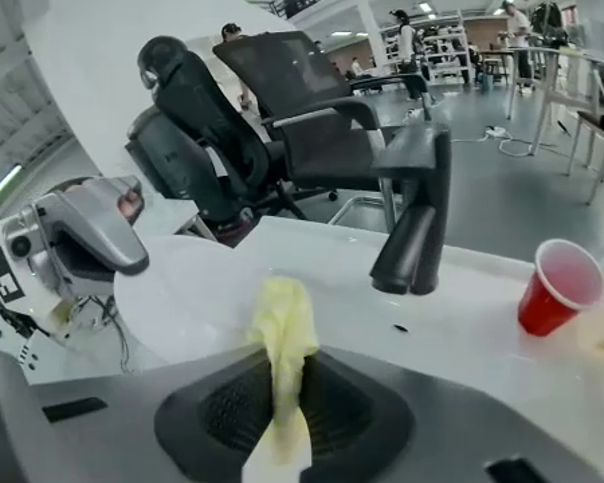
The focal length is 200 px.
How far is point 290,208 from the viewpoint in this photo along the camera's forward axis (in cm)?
120.9

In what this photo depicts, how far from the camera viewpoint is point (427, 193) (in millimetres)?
142

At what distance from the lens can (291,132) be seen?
619 mm

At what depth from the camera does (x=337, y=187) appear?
24.33 inches

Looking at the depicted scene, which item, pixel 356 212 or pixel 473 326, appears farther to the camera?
pixel 356 212

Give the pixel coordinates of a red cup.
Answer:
(561, 285)

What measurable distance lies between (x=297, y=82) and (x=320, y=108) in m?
0.34

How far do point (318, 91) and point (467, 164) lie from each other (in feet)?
4.05

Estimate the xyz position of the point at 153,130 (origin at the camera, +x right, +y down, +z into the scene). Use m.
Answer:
(-0.901, -0.685, 0.973)

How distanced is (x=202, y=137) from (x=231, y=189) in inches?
11.53

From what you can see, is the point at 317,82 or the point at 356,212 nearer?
the point at 317,82

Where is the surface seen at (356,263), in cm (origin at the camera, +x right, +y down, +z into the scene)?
(7.8, 3.2, 28.5)

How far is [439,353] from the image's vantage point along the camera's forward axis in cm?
17.1

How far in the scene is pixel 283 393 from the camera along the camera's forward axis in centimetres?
9.0

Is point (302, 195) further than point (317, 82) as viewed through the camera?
Yes

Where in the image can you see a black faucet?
[416, 213]

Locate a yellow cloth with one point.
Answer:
(281,330)

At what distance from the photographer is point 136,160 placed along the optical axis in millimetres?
1170

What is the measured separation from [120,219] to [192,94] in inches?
32.15

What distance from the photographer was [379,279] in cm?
12.0

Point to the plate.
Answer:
(179, 293)
